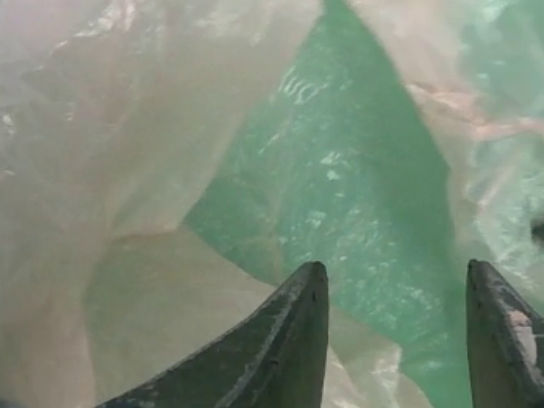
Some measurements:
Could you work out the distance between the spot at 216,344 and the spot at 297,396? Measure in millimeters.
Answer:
Approximately 15 mm.
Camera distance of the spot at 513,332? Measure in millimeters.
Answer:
Approximately 95 mm.
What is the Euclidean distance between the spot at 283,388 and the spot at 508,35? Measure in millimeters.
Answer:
Approximately 134 mm.
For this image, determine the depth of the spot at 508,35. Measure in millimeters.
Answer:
Approximately 185 mm.
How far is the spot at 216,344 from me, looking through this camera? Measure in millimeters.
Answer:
Approximately 100 mm.
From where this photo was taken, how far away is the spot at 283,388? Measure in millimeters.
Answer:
Approximately 94 mm.
